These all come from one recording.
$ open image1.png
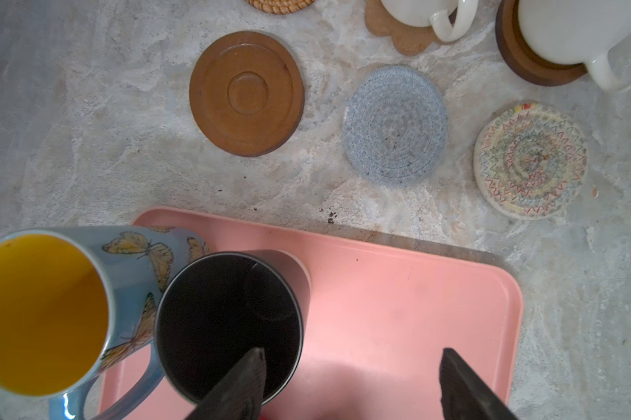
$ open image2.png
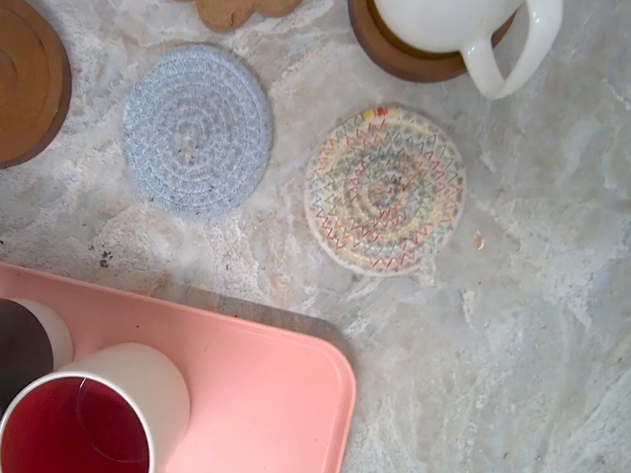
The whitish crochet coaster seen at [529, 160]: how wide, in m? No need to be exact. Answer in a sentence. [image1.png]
My estimate is 0.11 m.
